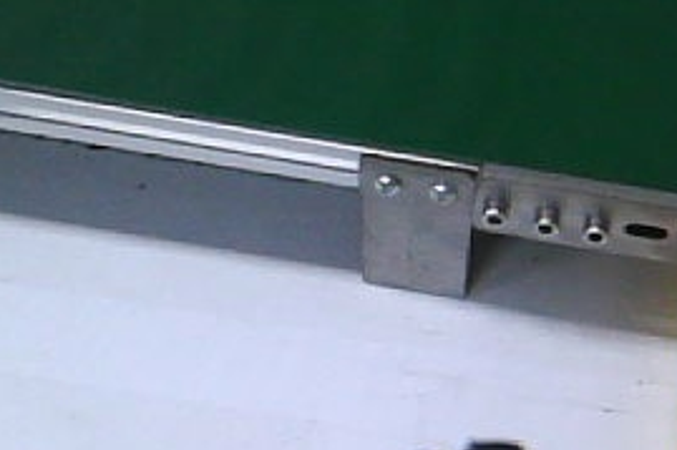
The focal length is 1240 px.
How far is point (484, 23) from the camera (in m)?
0.37
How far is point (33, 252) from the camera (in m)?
0.40
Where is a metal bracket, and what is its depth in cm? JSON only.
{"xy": [416, 202], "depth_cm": 35.4}
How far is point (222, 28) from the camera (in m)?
0.36
